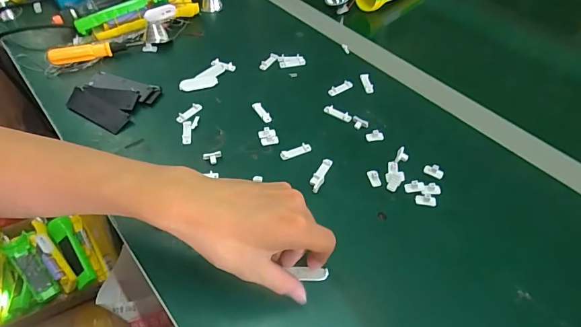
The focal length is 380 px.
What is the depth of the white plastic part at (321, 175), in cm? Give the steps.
Edge pixels: (330, 159), (312, 192)
Real size ~ 4.0 cm
Apparent size = sqrt((330 - 312)**2 + (192 - 159)**2) = 38 px
Distance = focal length * real size / apparent size = 380 * 4.0 / 38 = 40.0 cm
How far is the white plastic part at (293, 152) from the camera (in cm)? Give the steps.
Edge pixels: (280, 156), (310, 145)
Real size ~ 3.7 cm
Apparent size = sqrt((310 - 280)**2 + (156 - 145)**2) = 32 px
Distance = focal length * real size / apparent size = 380 * 3.7 / 32 = 43.9 cm
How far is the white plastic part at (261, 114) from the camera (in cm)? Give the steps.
Edge pixels: (254, 103), (270, 122)
Real size ~ 3.1 cm
Apparent size = sqrt((270 - 254)**2 + (122 - 103)**2) = 25 px
Distance = focal length * real size / apparent size = 380 * 3.1 / 25 = 47.1 cm
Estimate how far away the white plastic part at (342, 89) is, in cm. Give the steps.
Edge pixels: (328, 94), (351, 82)
Real size ~ 3.5 cm
Apparent size = sqrt((351 - 328)**2 + (94 - 82)**2) = 26 px
Distance = focal length * real size / apparent size = 380 * 3.5 / 26 = 51.2 cm
